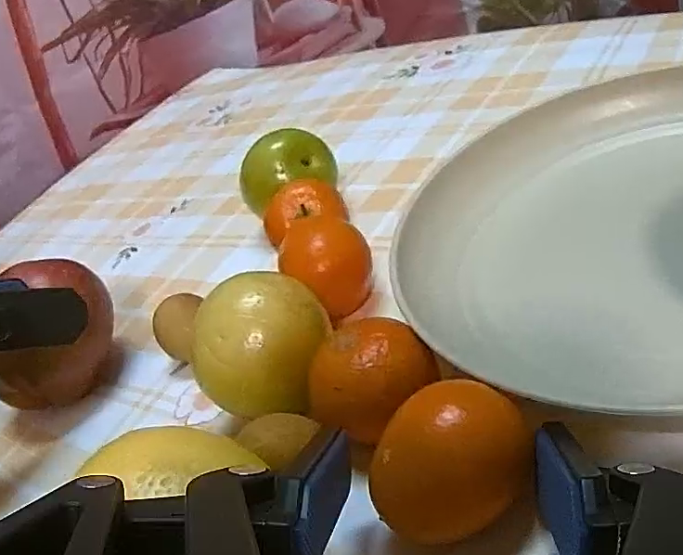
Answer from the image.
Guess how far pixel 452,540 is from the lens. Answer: 14.9 centimeters
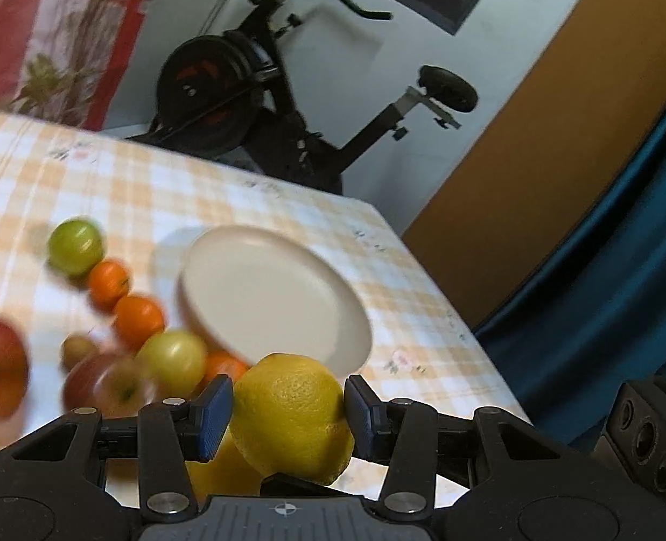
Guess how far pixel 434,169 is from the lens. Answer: 145.6 centimeters
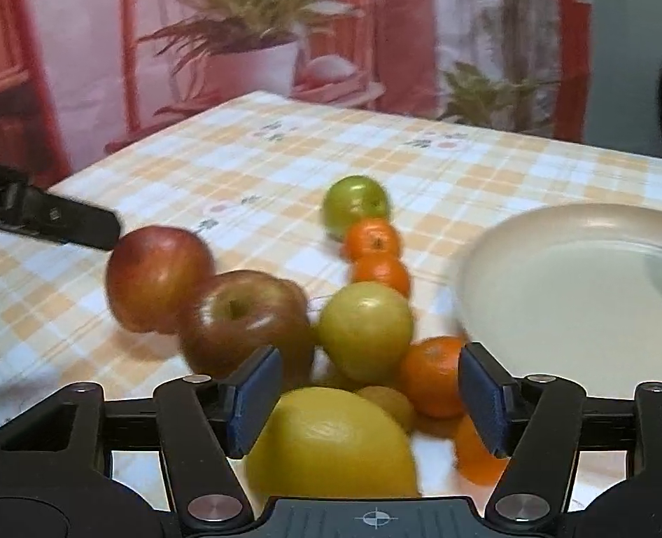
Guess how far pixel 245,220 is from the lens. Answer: 40.3 centimeters
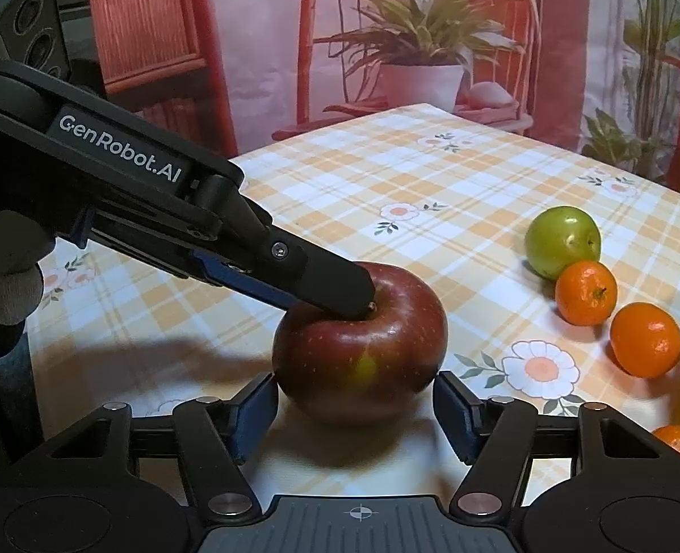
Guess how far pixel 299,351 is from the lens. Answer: 12.5 centimeters
